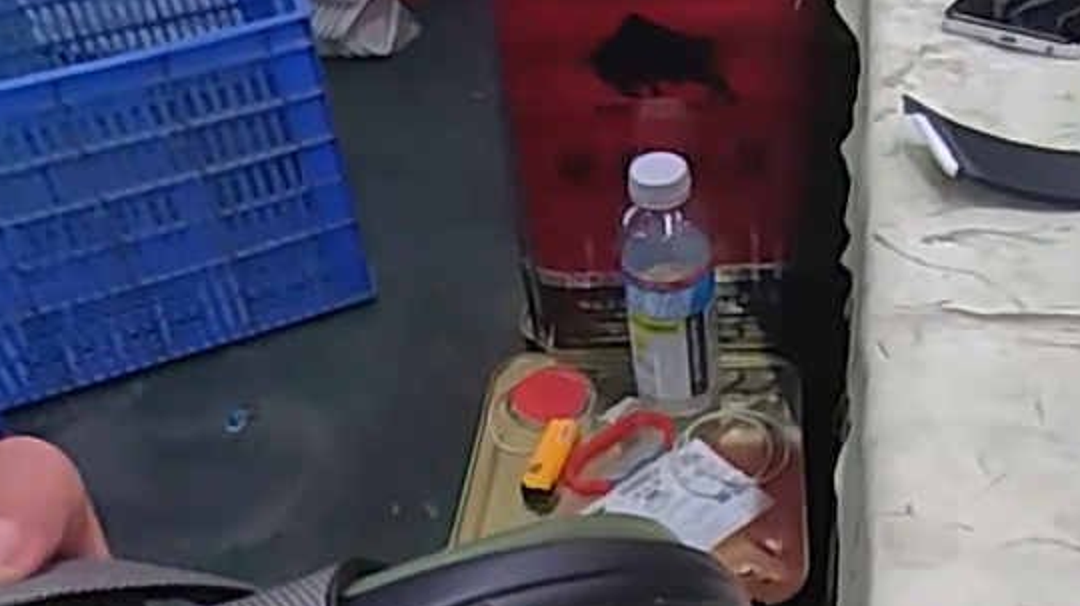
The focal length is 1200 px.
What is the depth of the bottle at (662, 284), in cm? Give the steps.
Opposite edges: (658, 150), (678, 417)
Physical size ≈ 18.9 cm
Apparent size = sqrt((678 - 658)^2 + (417 - 150)^2) = 268 px
Distance = focal length * physical size / apparent size = 1200 * 18.9 / 268 = 84.6 cm
